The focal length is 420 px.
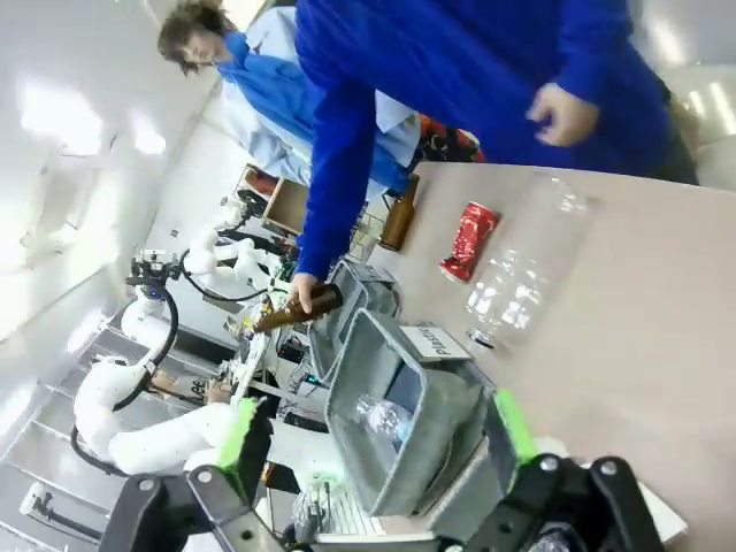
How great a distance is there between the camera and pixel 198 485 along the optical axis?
0.089 m

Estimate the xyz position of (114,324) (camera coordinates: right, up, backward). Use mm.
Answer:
(-3040, -490, -4339)

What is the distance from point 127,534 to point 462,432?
48.2cm

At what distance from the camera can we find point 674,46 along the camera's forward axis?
47.13 inches

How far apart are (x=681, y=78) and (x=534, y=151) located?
3.896ft

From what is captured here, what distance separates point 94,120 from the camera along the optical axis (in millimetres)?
2410

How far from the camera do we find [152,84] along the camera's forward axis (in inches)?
121.38

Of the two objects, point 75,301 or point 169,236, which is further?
point 169,236

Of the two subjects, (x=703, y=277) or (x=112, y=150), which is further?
(x=112, y=150)

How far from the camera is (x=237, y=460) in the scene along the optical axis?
10.4 cm

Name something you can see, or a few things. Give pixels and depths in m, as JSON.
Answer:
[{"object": "red can", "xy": [468, 240], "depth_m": 0.635}]

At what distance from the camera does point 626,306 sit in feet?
1.186

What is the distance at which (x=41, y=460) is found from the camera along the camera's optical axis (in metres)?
2.536

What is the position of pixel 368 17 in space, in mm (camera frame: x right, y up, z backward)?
(0, 415, -560)

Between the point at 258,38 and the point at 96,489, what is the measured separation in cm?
361.9

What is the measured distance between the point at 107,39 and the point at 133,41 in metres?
0.376

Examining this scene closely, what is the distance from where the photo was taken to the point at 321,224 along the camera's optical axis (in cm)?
77.8

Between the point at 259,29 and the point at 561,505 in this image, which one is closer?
the point at 561,505
